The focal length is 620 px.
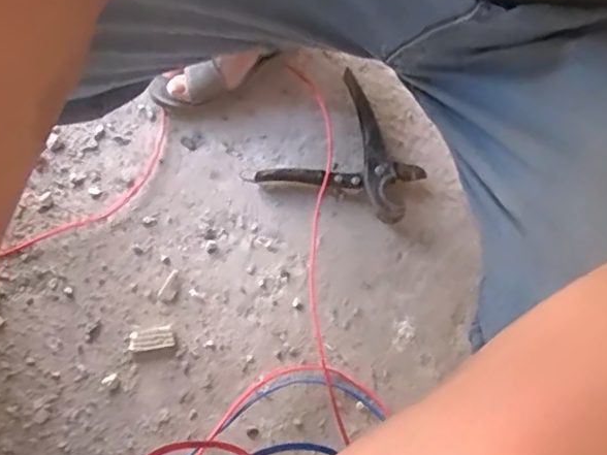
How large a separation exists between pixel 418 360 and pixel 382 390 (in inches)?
1.97

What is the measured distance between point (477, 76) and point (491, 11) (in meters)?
0.052

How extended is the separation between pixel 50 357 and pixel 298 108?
393 millimetres

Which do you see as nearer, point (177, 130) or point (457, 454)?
point (457, 454)

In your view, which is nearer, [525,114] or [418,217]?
[525,114]

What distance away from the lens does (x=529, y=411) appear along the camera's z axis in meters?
0.206

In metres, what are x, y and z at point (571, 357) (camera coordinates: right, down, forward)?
(0.088, 0.043, 0.215)

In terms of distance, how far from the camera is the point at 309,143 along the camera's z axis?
2.346 ft

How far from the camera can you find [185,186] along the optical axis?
2.236 feet

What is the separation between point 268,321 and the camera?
2.107 feet

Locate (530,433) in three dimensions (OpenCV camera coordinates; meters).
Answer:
(0.070, 0.064, 0.200)

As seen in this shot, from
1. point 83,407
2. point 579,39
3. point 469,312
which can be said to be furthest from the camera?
point 469,312

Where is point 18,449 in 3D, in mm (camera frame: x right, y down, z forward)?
(-272, 212, 569)

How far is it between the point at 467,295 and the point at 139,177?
1.224ft

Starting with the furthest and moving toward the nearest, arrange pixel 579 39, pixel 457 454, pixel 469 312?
pixel 469 312 > pixel 579 39 > pixel 457 454

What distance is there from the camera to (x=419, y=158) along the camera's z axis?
724mm

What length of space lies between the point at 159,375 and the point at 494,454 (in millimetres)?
465

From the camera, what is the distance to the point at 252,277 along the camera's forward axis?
655mm

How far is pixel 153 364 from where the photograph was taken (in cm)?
61.1

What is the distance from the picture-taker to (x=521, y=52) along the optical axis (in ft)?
1.304

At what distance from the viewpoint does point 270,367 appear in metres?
0.625

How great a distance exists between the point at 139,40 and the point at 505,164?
227mm
